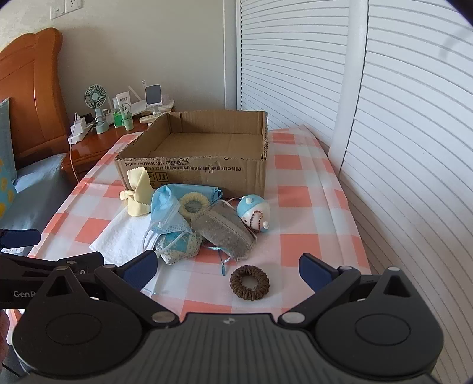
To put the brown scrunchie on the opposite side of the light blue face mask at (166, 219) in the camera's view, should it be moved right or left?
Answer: Left.
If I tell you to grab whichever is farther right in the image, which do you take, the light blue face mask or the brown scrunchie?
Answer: The brown scrunchie.
